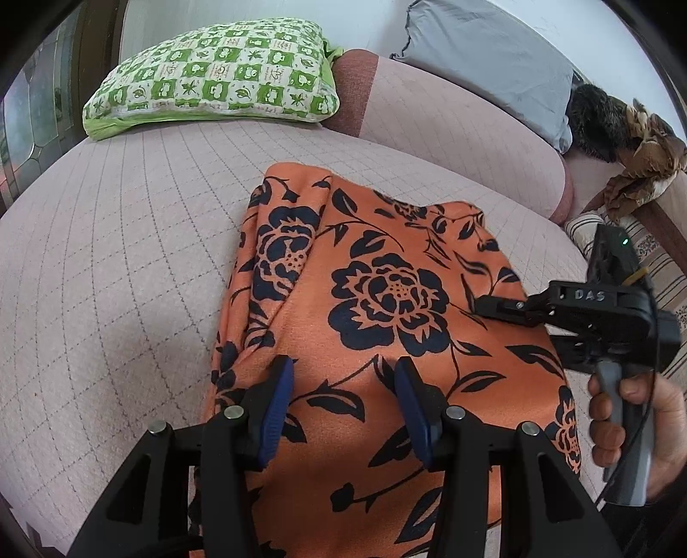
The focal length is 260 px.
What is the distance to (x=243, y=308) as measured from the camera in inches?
5.06

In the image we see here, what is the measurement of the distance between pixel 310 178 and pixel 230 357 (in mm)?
139

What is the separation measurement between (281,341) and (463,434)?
8.5 centimetres

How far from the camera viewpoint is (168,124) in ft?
1.112

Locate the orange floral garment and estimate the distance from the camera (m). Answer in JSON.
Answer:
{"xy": [387, 326], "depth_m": 0.134}

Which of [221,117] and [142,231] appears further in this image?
[221,117]

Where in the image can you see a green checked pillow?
(215,77)

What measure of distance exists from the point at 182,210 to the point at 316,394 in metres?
0.212

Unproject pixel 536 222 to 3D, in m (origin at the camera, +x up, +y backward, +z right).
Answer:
(0.175, -0.497, 0.469)

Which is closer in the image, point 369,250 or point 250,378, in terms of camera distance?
point 250,378

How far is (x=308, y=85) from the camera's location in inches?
13.43

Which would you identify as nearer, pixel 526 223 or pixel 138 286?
pixel 138 286

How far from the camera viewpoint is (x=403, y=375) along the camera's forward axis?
10.3 cm

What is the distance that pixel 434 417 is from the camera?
7.6 cm

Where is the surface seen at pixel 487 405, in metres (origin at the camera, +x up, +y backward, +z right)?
(-0.057, -0.112, 0.074)

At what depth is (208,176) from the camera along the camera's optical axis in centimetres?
25.3

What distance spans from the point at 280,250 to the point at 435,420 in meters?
0.114

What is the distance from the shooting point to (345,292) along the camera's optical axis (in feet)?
0.460

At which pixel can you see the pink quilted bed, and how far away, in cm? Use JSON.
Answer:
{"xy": [129, 258], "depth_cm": 16.0}

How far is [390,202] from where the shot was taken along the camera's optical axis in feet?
0.704
